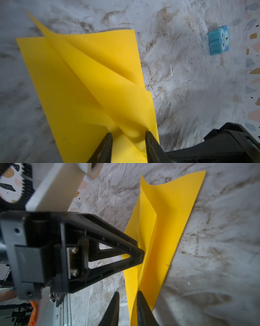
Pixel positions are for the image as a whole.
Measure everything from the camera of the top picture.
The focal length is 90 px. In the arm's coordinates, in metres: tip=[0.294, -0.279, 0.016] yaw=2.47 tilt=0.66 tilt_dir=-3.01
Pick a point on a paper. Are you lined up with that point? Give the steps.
Paper: pixel (128, 135)
Spot straight below the gripper: (123, 134)
Offset right in the image ≈ 0.007 m
Offset up in the image ≈ -0.002 m
Image right, in the arm's axes = (cos(yaw), sin(yaw)) = (cos(2.47), sin(2.47)) = (-0.783, 0.622)
Image up, in the arm's axes = (-sin(yaw), cos(yaw)) = (-0.622, -0.783)
Move = offset right × image right + offset up × image up = 0.007 × (-0.783, 0.622) + (-0.002) × (-0.622, -0.783) = (-0.004, 0.006) m
Target = tip + move = (0.294, -0.279) + (-0.004, 0.006) = (0.290, -0.273) m
Distance to move = √((-0.004)² + 0.006²) = 0.007 m
Lined up (within 0.02 m)? 0.007 < 0.02, so yes
